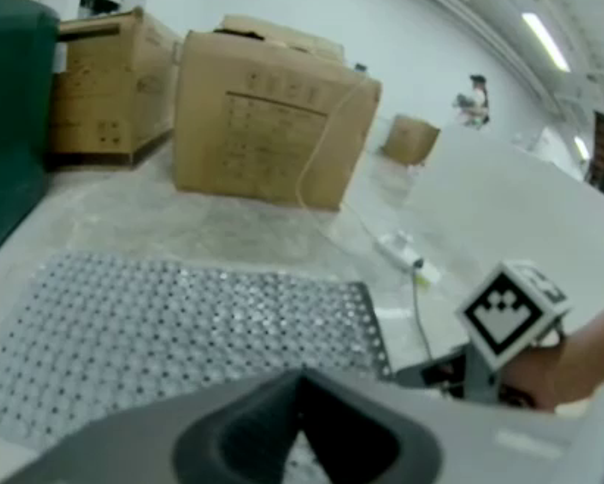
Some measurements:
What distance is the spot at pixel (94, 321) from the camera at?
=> 249 mm.
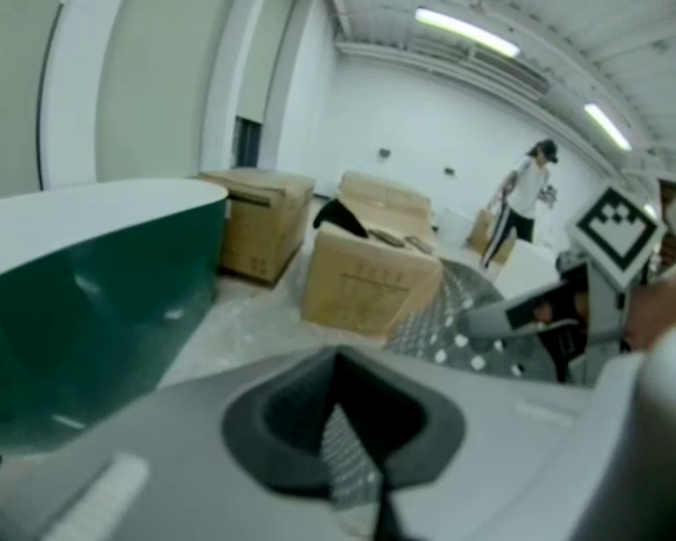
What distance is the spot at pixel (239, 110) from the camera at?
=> 1277 mm.
